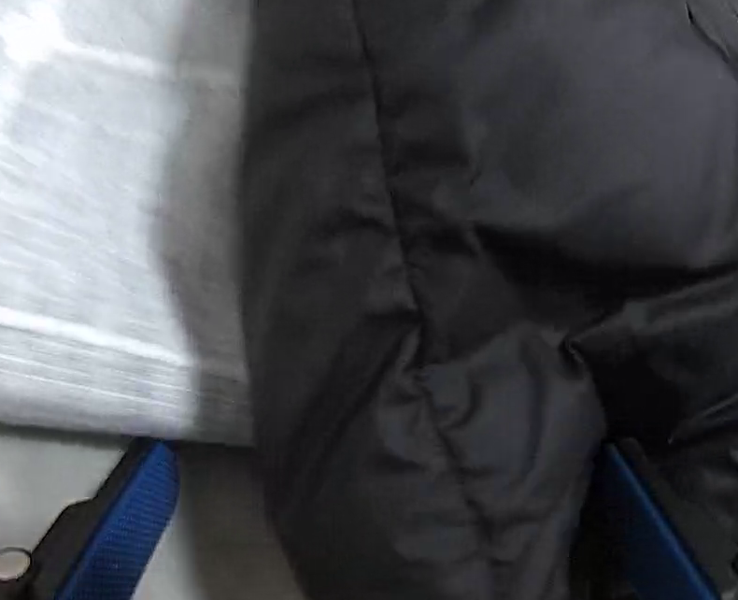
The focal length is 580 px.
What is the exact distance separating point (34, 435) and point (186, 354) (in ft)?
0.12

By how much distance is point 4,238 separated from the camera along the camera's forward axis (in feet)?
0.32

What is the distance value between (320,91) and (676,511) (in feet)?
0.31

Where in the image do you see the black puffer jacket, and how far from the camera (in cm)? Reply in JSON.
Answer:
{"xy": [555, 154], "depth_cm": 9.3}

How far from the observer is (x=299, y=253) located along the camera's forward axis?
9.4cm

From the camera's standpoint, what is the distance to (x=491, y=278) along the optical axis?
9.3 centimetres

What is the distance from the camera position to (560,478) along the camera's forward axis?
3.61 inches

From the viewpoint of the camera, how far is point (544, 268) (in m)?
0.10

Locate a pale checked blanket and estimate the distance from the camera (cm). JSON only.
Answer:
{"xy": [32, 154], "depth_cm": 10.1}

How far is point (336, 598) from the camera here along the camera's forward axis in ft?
0.28

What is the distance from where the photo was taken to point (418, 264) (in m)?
0.09

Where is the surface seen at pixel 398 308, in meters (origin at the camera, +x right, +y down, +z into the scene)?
(0.004, 0.001, 0.087)

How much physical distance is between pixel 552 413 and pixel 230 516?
0.07m

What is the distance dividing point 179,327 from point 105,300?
1.6cm

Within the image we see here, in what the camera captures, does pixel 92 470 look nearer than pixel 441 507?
No

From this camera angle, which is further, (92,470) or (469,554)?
(92,470)

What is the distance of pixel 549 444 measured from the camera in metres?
0.09

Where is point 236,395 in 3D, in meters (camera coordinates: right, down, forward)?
(-0.026, 0.019, 0.112)
